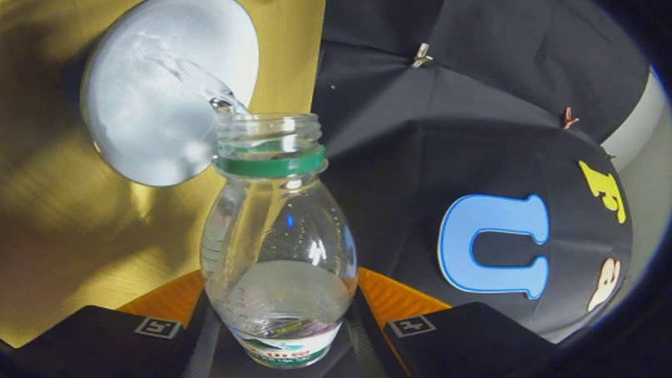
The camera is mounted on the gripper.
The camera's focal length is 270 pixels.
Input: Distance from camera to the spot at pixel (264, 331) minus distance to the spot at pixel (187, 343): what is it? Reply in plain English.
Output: About 3.2 cm further away.
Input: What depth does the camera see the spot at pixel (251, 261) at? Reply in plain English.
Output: 8.4 cm or so.
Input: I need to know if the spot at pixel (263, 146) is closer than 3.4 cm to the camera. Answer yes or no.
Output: No.
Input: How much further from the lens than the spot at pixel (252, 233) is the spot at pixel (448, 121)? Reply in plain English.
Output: Around 47.2 cm, I think.
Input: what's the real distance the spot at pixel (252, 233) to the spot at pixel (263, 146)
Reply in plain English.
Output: My estimate is 3.3 cm.
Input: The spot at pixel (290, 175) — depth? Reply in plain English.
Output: About 8.1 cm from the camera.
